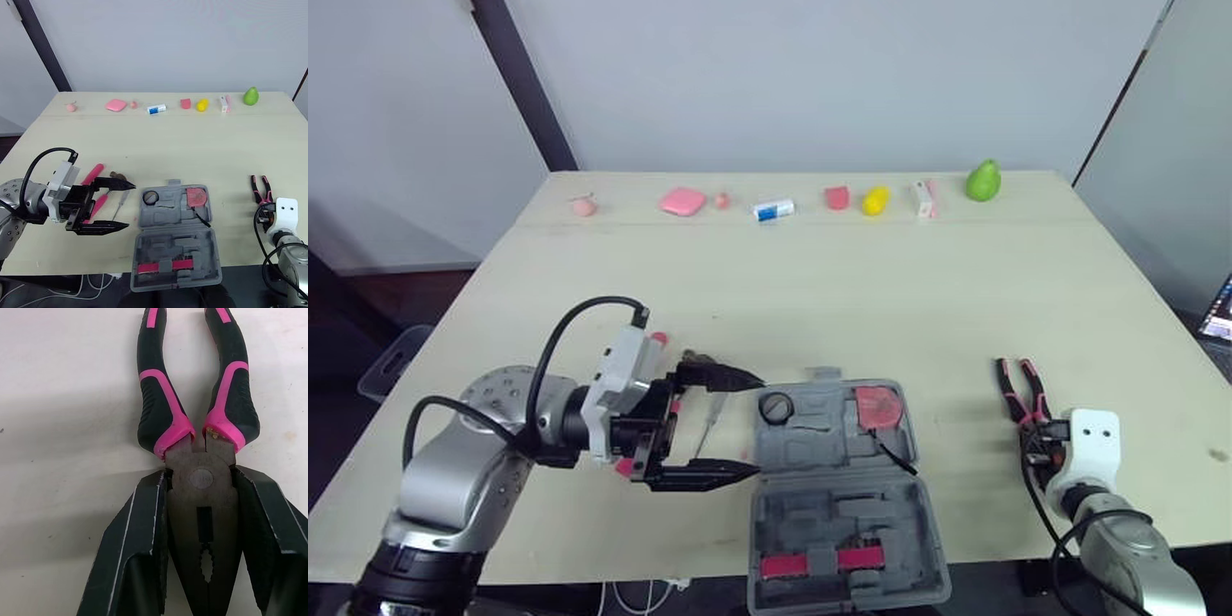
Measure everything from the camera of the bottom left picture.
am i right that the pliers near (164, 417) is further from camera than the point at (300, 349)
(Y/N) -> N
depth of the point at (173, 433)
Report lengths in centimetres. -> It's 9.3 centimetres away.
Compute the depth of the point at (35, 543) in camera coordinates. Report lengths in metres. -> I'd say 0.099 metres.
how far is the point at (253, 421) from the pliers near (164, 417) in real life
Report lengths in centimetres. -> It's about 3.4 centimetres.
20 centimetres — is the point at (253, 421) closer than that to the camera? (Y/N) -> Y
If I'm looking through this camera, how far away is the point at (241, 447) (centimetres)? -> Close to 9.2 centimetres.
